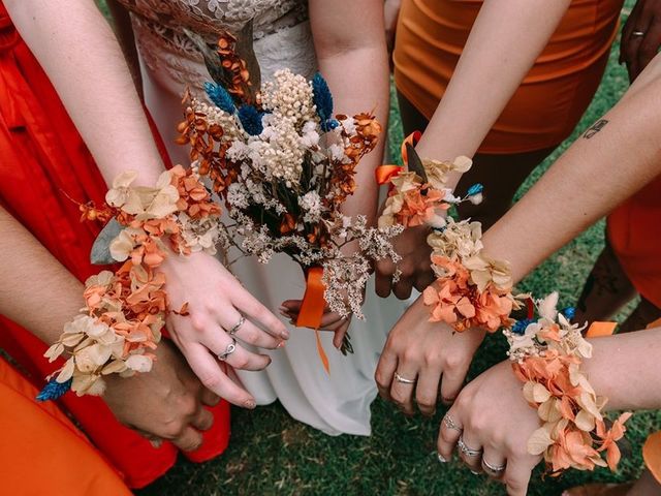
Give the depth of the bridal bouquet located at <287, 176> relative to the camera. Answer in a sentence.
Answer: From where the picture was taken, the bridal bouquet located at <287, 176> is about 891 mm away.
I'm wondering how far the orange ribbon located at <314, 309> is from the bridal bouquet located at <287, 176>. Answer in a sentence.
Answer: The direct distance between the bridal bouquet located at <287, 176> and the orange ribbon located at <314, 309> works out to 252 mm.
